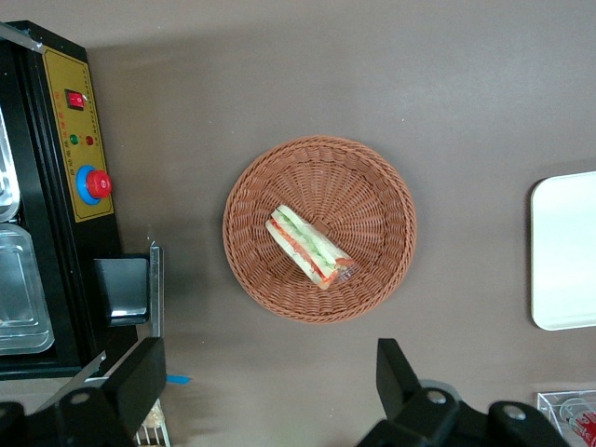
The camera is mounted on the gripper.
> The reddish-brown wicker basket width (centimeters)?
About 29.0 centimetres.
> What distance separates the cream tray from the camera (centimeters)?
About 59.1 centimetres.
